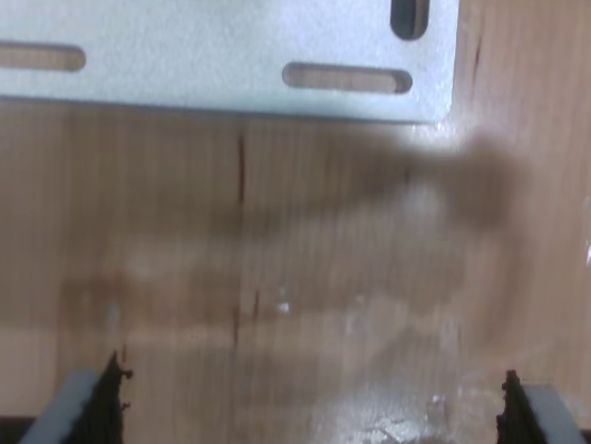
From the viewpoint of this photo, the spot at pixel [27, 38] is 15 cm away.
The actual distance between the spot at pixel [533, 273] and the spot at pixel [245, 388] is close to 8 cm.
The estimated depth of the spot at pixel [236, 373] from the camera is 17 cm.
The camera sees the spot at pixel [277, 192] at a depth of 16 cm.
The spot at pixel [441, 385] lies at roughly 17 cm from the camera.
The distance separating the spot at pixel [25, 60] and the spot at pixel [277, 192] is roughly 6 cm.
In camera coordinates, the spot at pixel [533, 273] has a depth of 17 cm.
